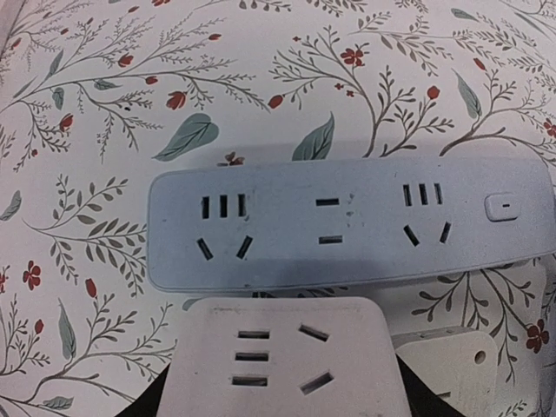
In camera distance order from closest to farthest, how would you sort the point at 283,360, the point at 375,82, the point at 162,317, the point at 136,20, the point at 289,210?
the point at 283,360, the point at 289,210, the point at 162,317, the point at 375,82, the point at 136,20

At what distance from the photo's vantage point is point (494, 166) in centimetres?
9.7

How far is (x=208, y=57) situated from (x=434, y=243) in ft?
0.473

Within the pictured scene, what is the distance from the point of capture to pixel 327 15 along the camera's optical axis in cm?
15.2

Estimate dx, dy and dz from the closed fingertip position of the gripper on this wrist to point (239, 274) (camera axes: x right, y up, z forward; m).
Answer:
(-0.014, 0.031, 0.002)

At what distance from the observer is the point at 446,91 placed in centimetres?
13.6

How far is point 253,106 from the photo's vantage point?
0.138 meters

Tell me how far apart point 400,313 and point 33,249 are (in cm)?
19.4

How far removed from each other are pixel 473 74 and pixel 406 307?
13.9 centimetres

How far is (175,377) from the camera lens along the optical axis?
0.192 feet

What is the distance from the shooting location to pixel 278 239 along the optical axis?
0.316 feet

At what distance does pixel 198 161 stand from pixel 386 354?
111 mm

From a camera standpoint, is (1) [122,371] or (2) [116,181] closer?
(1) [122,371]

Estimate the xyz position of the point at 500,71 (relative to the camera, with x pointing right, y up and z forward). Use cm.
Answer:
(14.2, 8.7, 13.9)

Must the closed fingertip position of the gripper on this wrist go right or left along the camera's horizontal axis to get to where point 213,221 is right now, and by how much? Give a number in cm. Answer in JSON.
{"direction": "left", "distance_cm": 2.4}

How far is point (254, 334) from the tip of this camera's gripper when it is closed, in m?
0.034

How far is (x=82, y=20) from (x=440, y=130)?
26.8 centimetres

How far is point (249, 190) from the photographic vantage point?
100mm

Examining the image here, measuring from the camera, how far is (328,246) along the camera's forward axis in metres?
0.095

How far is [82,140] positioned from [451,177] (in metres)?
0.184

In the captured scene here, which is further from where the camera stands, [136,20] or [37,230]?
[136,20]

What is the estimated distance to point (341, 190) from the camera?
0.098 metres

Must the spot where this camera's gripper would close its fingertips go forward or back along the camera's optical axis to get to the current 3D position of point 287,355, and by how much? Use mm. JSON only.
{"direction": "back", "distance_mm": 31}

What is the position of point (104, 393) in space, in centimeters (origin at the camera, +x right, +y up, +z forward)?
(-8.7, -9.2, 10.9)

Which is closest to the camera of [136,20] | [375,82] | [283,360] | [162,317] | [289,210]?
[283,360]

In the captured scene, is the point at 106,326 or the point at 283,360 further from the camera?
the point at 106,326

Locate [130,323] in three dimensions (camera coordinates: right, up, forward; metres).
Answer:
(-0.068, -0.053, 0.118)
